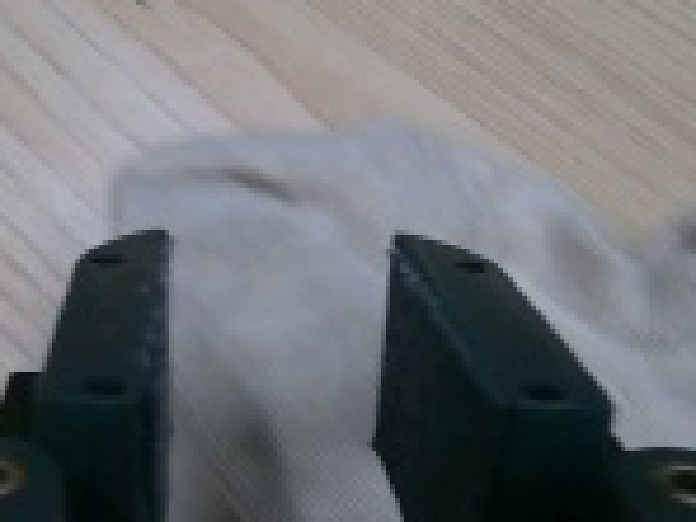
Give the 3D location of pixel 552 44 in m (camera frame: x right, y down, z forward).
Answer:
(0.037, -0.040, 0.198)

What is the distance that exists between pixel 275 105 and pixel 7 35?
0.160ft

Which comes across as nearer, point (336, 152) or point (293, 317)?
point (293, 317)

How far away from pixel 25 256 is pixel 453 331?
0.284 ft

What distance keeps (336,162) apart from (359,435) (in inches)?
2.07

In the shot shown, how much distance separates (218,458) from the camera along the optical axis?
0.133 metres

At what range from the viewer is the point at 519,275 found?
0.548 feet

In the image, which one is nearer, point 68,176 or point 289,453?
point 289,453

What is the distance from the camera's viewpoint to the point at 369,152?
17.3 cm

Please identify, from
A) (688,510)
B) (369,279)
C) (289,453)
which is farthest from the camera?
(369,279)

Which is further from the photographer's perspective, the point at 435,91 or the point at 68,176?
the point at 435,91

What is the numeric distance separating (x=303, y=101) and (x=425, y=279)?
8.8cm

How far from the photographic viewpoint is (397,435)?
0.326ft

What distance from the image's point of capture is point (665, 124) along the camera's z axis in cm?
19.2

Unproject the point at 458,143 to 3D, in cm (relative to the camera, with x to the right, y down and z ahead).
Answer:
(1.8, -2.0, 18.0)

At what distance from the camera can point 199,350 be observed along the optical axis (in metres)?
0.143

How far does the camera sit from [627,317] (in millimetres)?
168

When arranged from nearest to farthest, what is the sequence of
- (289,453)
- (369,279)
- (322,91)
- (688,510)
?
(688,510) → (289,453) → (369,279) → (322,91)

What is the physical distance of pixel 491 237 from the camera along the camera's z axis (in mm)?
170

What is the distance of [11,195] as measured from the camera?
157 millimetres

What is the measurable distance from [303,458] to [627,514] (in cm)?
6.7

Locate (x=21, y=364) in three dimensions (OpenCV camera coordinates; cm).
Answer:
(-4.7, 1.5, 14.2)
